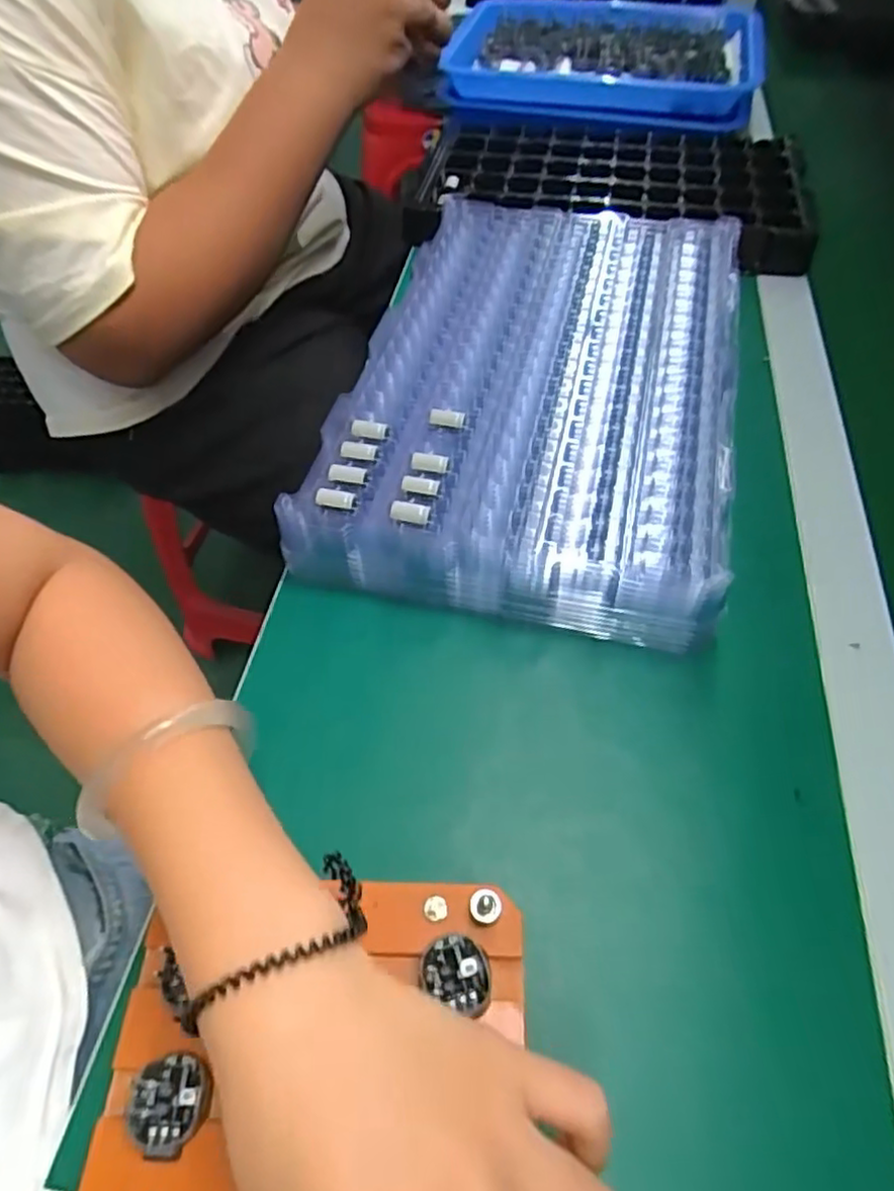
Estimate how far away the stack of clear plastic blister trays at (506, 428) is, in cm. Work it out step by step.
Edge pixels: (281, 497), (733, 494)
Actual size ≈ 30.4 cm
Apparent size = √((733 - 281)² + (497 - 494)²) = 452 px
Focal length ≈ 690 px
Distance = focal length × actual size / apparent size = 690 × 30.4 / 452 = 46.4 cm
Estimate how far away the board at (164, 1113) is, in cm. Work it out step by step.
Edge pixels: (168, 1053), (168, 1162)
Actual size ≈ 3.8 cm
Apparent size = 1162 - 1053 = 109 px
Distance = focal length × actual size / apparent size = 690 × 3.8 / 109 = 24.1 cm
